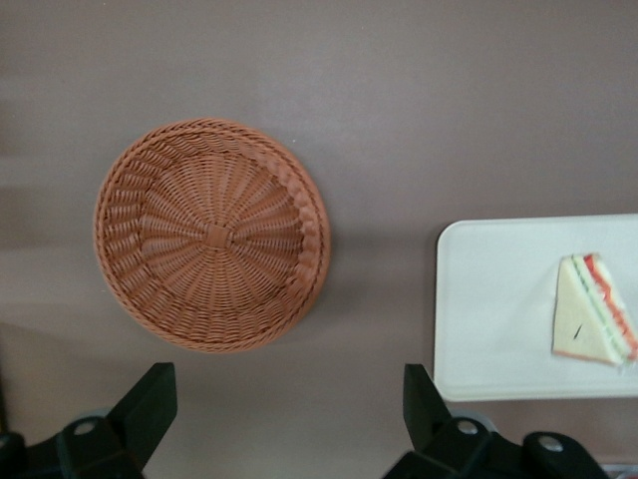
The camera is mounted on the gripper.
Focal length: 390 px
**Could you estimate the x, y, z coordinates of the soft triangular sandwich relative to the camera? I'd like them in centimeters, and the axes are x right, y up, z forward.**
38.5, -12.0, 54.2

